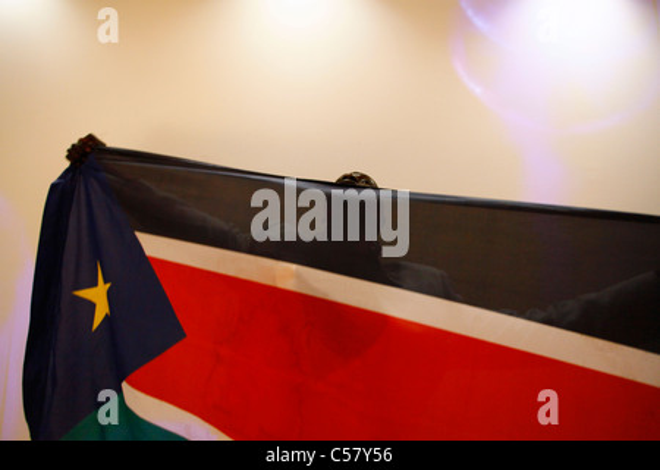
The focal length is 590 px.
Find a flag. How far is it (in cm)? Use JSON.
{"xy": [91, 316], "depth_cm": 161.6}
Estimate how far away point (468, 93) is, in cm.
224.9
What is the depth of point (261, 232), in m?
1.627
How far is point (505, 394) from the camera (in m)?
1.498
